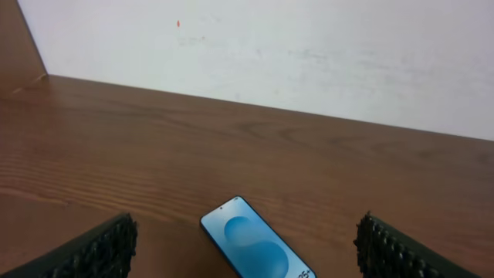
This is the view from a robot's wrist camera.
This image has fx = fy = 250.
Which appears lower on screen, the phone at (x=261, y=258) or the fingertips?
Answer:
the phone at (x=261, y=258)
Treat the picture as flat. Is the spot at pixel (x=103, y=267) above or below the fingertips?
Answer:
below
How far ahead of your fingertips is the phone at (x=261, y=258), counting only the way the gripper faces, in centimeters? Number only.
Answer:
14.4
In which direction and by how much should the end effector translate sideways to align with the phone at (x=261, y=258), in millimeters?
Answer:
right 16
